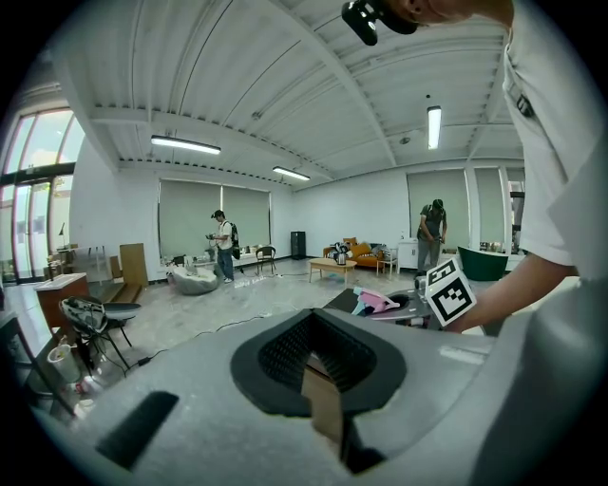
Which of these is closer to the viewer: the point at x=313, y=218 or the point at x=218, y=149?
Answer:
The point at x=218, y=149
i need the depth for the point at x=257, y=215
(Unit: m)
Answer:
4.88 metres
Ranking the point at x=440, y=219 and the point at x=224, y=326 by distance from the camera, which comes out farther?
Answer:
The point at x=440, y=219
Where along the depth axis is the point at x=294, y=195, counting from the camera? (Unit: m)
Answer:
5.69 metres
